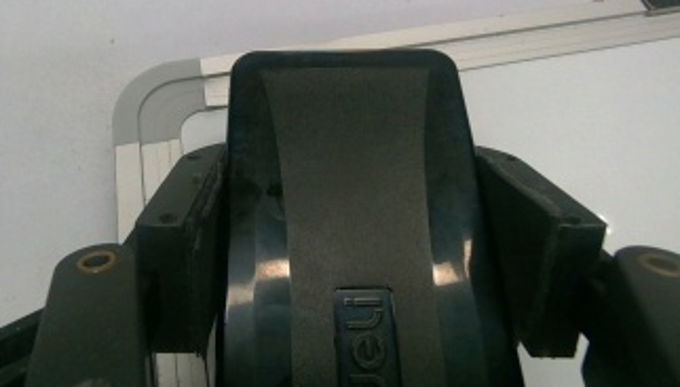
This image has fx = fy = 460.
From the black eraser seen at (341, 195) to the point at (307, 178) it is 0.007 meters.
The camera sees the point at (484, 142) at a depth of 0.130 meters.
In this photo, of the point at (607, 134) and the black eraser seen at (341, 195), the one closer to the camera is the black eraser seen at (341, 195).
Comparing the point at (104, 47) with the point at (347, 91), the nearer to the camera is the point at (347, 91).
The z-distance from the camera to the point at (307, 178) is 0.079 meters.
